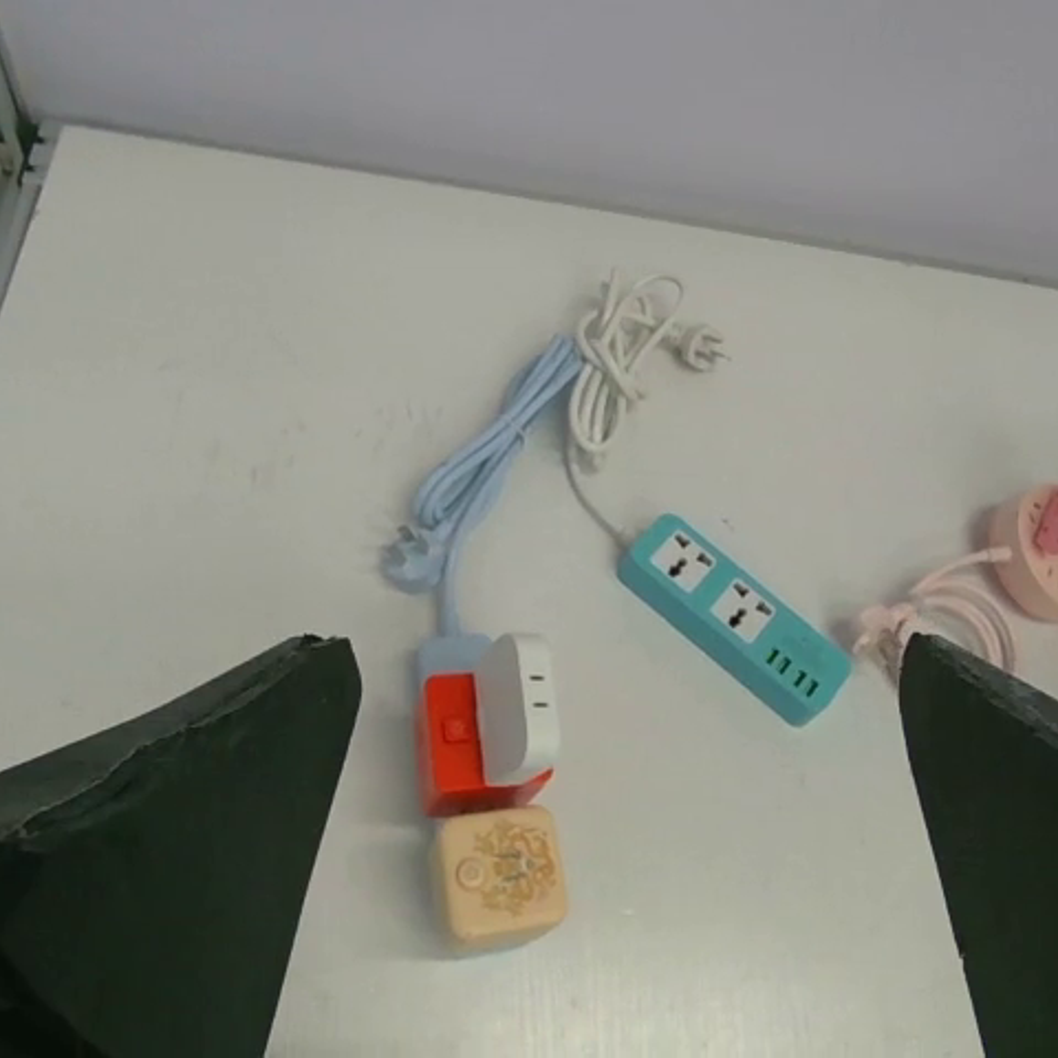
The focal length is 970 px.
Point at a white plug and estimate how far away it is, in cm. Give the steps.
Pixel: (516, 695)
Edge pixels: (512, 633), (522, 783)
Span in the image = sqrt((522 - 512)**2 + (783 - 633)**2) = 150 px
Real span ~ 6.7 cm
Depth = focal length * real span / span in the image = 970 * 6.7 / 150 = 43.3 cm
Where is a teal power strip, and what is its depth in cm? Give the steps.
Pixel: (684, 578)
Edge pixels: (637, 538), (830, 699)
Span in the image = sqrt((830 - 637)**2 + (699 - 538)**2) = 251 px
Real span ~ 15.7 cm
Depth = focal length * real span / span in the image = 970 * 15.7 / 251 = 60.7 cm
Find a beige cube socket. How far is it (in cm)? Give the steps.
Pixel: (497, 847)
Edge pixels: (489, 811), (508, 944)
Span in the image = sqrt((508 - 489)**2 + (944 - 811)**2) = 134 px
Real span ~ 6.0 cm
Depth = focal length * real span / span in the image = 970 * 6.0 / 134 = 43.4 cm
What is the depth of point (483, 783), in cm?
46.5
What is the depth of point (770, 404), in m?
0.74
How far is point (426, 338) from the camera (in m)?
0.70
